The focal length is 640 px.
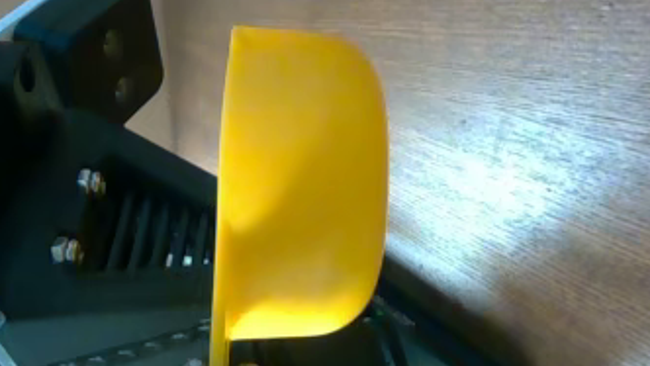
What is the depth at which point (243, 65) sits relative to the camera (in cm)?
10.7

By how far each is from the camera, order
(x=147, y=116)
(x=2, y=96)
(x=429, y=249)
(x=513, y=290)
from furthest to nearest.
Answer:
(x=147, y=116), (x=429, y=249), (x=513, y=290), (x=2, y=96)

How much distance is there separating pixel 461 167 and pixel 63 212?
0.746ft

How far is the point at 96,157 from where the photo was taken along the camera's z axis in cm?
14.9

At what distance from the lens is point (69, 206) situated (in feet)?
0.45

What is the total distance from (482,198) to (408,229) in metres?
0.07

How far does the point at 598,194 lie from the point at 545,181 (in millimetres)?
26

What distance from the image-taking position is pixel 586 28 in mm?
249

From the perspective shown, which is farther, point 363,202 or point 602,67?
point 602,67

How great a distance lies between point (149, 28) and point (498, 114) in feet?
0.53

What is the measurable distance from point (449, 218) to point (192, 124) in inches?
18.82

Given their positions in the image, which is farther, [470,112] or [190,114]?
[190,114]

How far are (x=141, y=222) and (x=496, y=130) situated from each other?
19.7cm

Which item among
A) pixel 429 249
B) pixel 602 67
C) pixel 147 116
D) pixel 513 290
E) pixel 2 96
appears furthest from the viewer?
pixel 147 116

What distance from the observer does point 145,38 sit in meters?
0.21

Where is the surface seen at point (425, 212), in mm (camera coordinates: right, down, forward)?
(53, 16, 358)

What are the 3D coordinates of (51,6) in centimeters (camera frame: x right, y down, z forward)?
(-8.6, -5.6, 18.9)

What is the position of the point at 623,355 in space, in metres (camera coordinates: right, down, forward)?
(0.111, 0.065, 0.260)

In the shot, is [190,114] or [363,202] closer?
[363,202]

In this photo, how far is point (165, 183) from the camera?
151 millimetres

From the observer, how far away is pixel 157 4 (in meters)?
0.81

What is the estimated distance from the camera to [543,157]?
279 mm

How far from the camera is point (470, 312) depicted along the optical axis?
0.34 m
